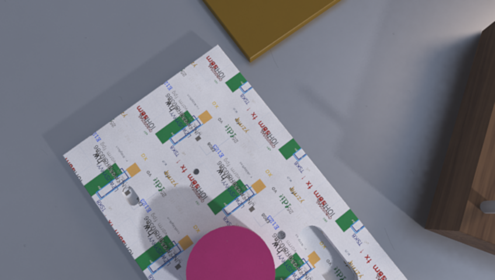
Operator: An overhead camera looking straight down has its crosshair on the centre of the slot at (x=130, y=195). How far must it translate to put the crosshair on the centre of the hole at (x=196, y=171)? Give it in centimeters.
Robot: 4.8
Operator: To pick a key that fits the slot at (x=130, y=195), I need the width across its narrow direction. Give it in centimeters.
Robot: 0.8
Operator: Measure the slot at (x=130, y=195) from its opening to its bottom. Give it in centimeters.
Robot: 0.5
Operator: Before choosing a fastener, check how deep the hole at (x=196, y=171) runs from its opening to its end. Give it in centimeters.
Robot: 0.5
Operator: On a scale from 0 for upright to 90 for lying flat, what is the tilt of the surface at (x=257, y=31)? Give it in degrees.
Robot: 90
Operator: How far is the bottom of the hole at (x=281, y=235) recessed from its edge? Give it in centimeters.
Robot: 0.4
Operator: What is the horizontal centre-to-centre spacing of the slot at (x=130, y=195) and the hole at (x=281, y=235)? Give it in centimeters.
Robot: 10.6
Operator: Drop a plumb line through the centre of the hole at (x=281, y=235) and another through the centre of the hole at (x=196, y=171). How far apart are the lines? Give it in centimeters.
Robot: 7.3
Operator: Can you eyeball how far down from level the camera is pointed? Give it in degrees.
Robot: 79
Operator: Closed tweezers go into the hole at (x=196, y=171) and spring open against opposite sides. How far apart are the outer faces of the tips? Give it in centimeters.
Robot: 0.4
